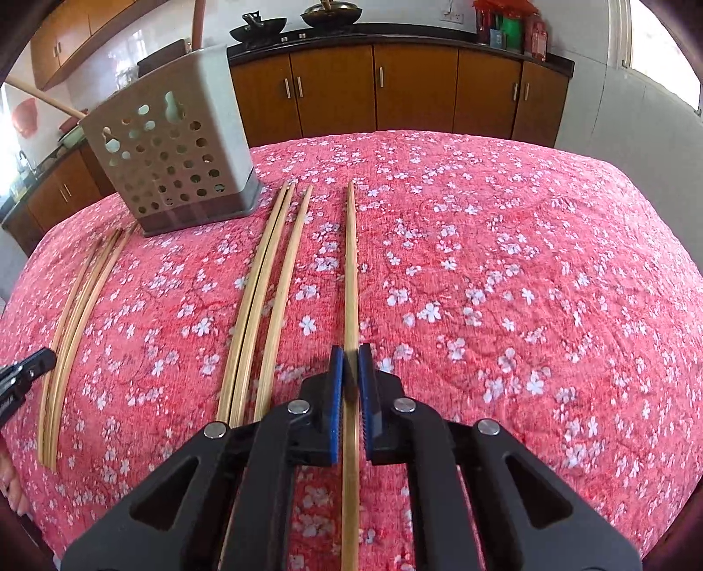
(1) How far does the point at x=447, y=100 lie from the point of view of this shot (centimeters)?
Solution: 107.4 cm.
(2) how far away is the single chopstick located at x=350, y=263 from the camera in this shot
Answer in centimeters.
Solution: That's 16.3 cm.
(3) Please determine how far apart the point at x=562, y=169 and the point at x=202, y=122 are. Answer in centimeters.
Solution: About 40.3 cm apart.
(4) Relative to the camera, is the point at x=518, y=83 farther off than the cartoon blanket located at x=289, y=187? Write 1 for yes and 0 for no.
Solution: I don't see the cartoon blanket anywhere in the frame.
